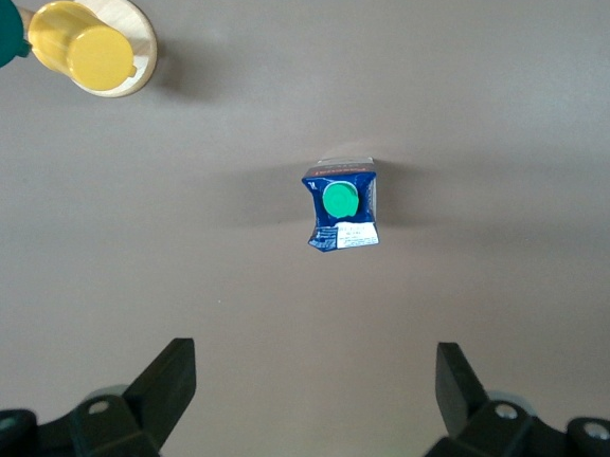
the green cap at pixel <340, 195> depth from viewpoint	37.7 centimetres.
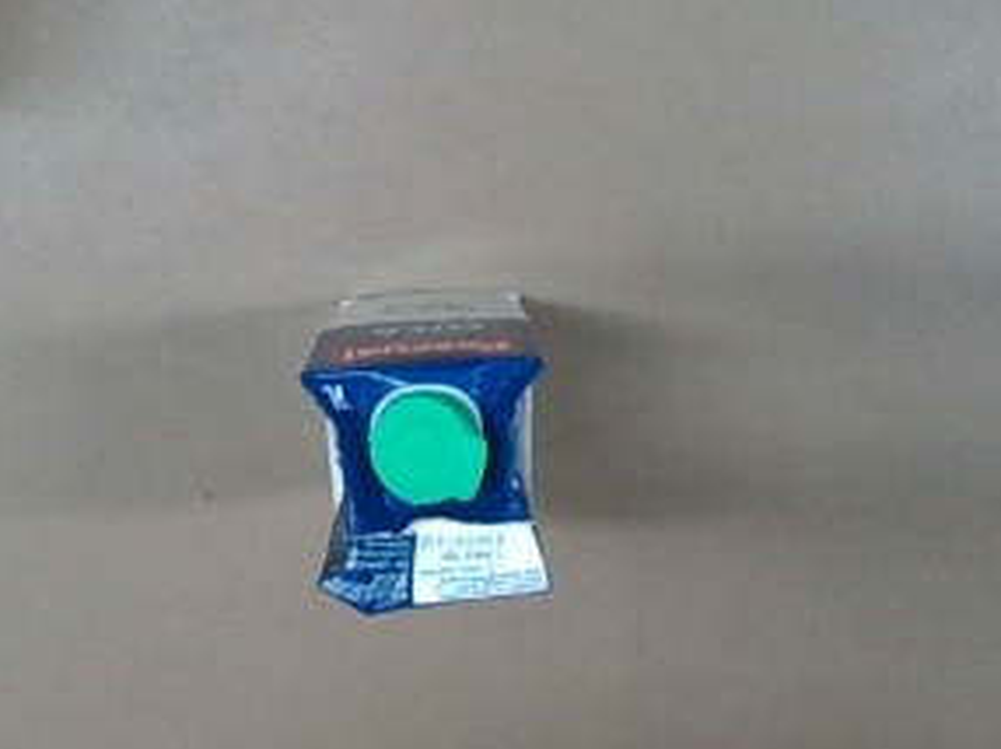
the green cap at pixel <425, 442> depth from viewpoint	38.4 centimetres.
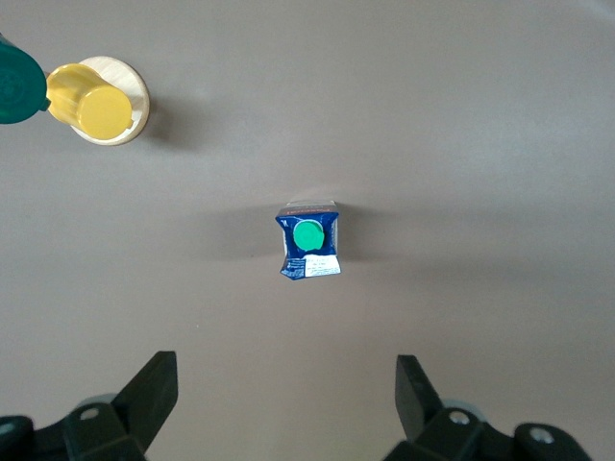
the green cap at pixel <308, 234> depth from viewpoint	40.2 centimetres.
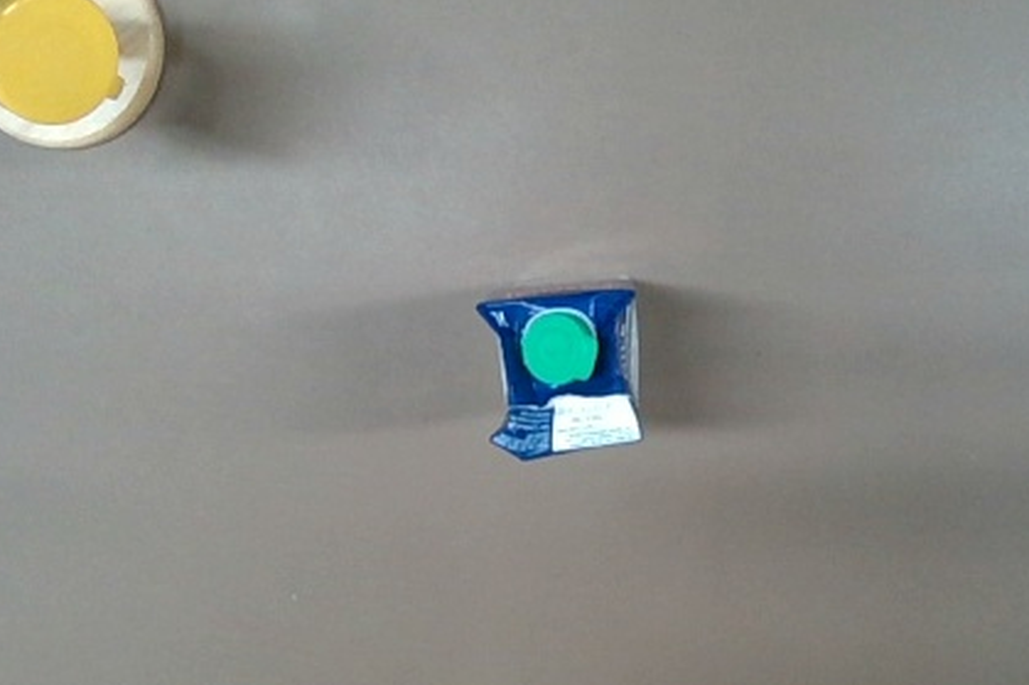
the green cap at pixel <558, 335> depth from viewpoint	41.0 centimetres.
